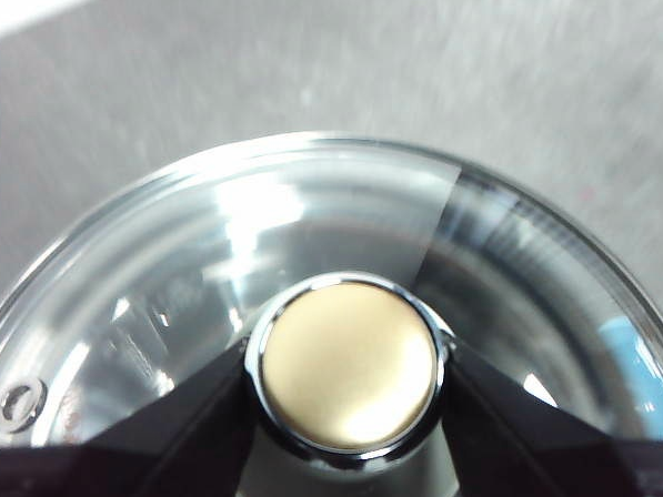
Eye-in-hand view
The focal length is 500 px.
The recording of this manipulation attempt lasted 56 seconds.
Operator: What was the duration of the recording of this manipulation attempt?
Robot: 56 seconds.
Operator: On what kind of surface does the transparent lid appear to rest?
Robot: On a grey surface.
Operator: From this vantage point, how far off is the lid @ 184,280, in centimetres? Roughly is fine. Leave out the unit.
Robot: 20
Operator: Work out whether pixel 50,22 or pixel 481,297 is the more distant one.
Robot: pixel 50,22
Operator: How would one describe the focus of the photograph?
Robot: Somewhat soft and blurry.
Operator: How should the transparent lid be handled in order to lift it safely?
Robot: Grip it firmly by its central knob and lift it gently.
